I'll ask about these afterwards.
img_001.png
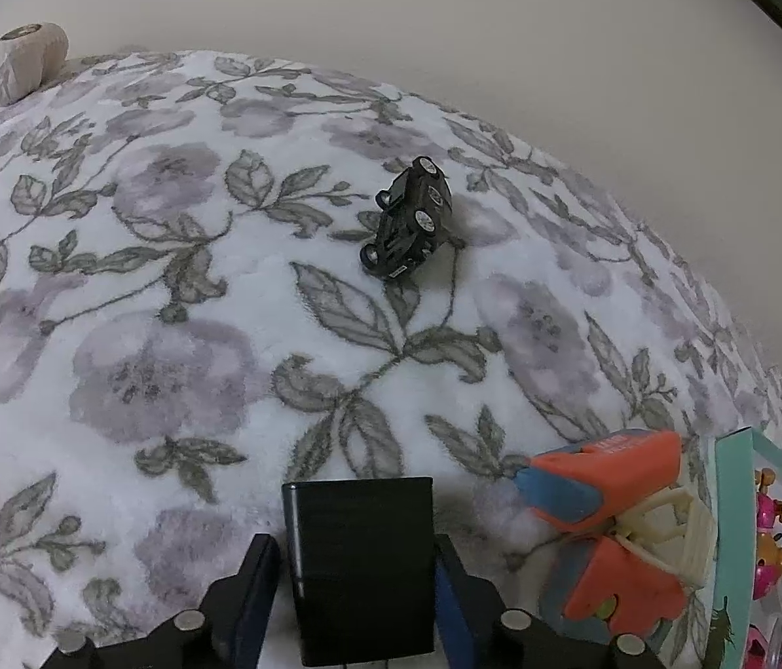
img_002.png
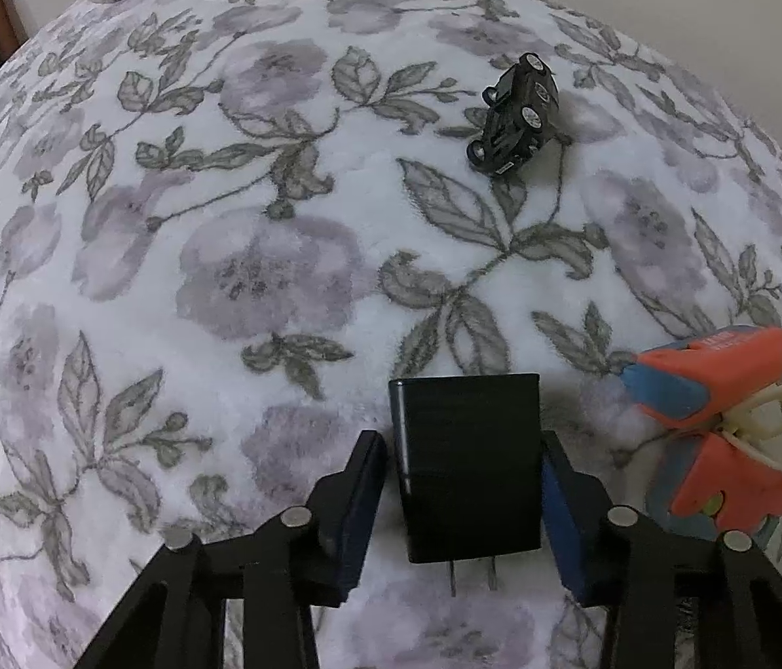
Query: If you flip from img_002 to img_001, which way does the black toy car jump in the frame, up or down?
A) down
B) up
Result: A)
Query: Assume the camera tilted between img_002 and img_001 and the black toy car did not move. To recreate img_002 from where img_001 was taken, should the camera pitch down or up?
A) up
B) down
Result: B)
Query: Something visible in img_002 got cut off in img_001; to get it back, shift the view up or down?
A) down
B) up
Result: A)
